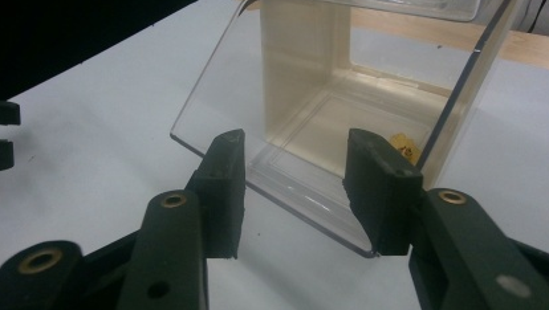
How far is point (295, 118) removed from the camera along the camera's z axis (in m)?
0.26

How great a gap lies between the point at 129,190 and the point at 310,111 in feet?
0.57

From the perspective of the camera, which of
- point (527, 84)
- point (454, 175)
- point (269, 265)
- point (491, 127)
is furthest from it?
point (527, 84)

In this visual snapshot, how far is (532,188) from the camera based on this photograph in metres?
0.19

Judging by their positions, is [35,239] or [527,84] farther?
[527,84]

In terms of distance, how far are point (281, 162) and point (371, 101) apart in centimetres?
10.6

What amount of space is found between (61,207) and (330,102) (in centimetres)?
25.4

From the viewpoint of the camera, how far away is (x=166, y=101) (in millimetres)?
321

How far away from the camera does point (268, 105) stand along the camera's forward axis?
235 mm

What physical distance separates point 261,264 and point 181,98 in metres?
0.21

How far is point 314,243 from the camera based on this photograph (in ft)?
0.62

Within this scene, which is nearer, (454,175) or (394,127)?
(454,175)

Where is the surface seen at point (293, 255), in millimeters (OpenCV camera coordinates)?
(12, 65, 187)

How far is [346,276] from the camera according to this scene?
17.3 centimetres

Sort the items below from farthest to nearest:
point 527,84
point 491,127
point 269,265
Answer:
point 527,84 → point 491,127 → point 269,265

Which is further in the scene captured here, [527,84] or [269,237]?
[527,84]

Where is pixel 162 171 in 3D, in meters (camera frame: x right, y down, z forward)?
(-0.098, 0.014, 0.252)

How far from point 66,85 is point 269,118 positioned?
1.006 feet

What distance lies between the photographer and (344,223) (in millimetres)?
195

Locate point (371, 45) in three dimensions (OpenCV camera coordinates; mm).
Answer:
(113, -127, 334)

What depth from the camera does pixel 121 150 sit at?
0.912 ft

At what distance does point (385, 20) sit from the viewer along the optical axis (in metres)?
0.37

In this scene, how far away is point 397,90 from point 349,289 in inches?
7.39
